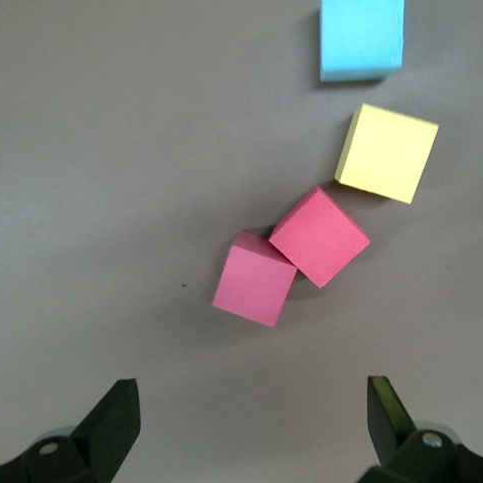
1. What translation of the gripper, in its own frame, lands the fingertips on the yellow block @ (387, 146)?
9.5 centimetres right, then 11.7 centimetres up, then 14.7 centimetres forward
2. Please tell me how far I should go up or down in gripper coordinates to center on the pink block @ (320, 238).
4.5 centimetres up
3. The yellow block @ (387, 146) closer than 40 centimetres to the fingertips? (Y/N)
Y
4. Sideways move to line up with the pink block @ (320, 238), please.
4.6 centimetres right
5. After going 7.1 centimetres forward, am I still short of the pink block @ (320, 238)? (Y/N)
Y
